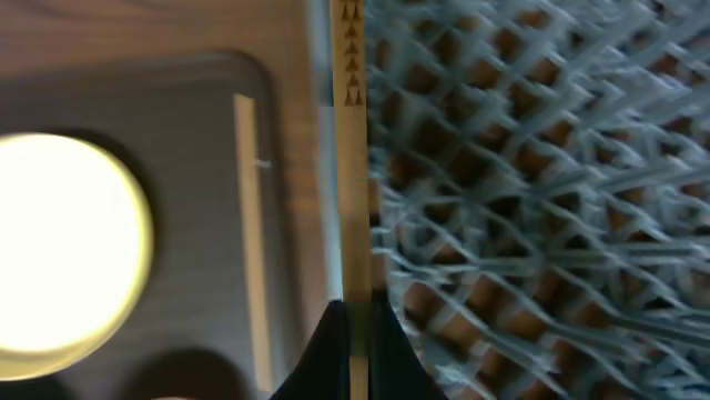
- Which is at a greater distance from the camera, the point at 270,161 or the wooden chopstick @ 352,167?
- the point at 270,161
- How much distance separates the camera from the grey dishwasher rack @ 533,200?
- about 29.1 cm
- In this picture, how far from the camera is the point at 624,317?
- about 28.0 cm
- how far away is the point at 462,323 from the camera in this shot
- about 28.6 cm
